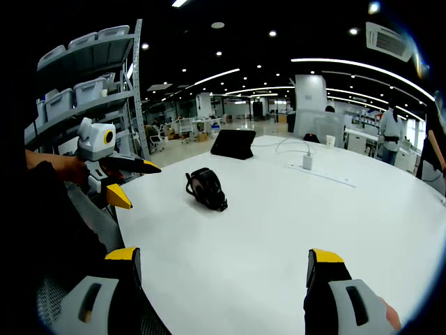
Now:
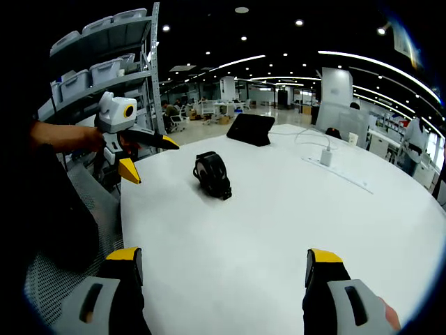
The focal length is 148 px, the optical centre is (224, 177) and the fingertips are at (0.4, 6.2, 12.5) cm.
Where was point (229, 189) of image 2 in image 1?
[225, 201]
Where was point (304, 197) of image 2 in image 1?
[293, 200]
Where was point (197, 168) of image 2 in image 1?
[192, 185]
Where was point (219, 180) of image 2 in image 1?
[215, 193]
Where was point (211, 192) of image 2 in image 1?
[209, 206]
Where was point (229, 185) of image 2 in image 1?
[224, 198]
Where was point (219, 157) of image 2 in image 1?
[212, 172]
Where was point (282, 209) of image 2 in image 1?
[275, 212]
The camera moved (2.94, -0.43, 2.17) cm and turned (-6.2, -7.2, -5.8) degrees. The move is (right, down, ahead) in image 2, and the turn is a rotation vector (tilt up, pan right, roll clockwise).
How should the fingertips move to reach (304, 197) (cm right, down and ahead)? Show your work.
Same point in image 1: (293, 200)
Lens distortion: too large to triangulate
Depth by eye ≈ 30.1 cm
Right of the camera ≈ 18.2 cm
Down from the camera ≈ 4.6 cm
Offset = (right, down, depth) - fingertips = (18.2, 4.6, 30.1) - (0.4, 6.2, 12.5) = (17.8, -1.6, 17.6) cm
Is that point where the fingertips would close? no
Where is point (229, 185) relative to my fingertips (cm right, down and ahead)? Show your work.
Same point in image 1: (224, 198)
Lens distortion: small
Without the rotation = (224, 198) rotated by (6.2, 7.2, 5.8) degrees = (241, 183)
Disparity in x = 241 - 229 = 12 px
Pixels from centre = 241 - 224 = 17 px
Depth = (focal length * move right - pixels from centre * move ahead) / disparity = (148 * 2.94 - 17 * 2.17) / 12 = (435.12 - 36.89) / 12 = 398.23 / 12 = 33.2 cm
Right of the camera = (x - centre x) * depth / focal length = (229 - 224) * 33.2 / 148 = 1.1 cm
Down from the camera = (y - centre y) * depth / focal length = (185 - 177) * 33.2 / 148 = 1.8 cm
Offset = (right, down, depth) - fingertips = (1.1, 1.8, 33.2) - (0.4, 6.2, 12.5) = (0.7, -4.4, 20.7) cm
Is that point where the fingertips would close? no
